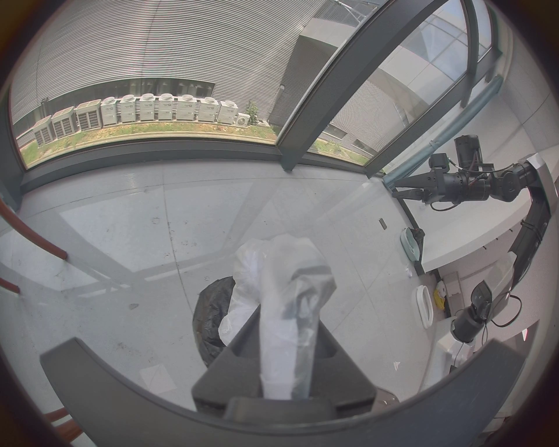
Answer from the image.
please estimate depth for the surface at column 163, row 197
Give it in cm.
Approximately 46.4 centimeters.
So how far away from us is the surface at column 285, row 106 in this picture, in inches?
26.3 inches.
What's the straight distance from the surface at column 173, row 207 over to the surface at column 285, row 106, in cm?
Looks like 71.7 centimeters.
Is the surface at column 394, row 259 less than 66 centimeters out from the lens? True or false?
false
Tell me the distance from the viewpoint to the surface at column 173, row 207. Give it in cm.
47.1 centimeters, roughly.
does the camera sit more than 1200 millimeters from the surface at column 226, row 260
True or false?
false
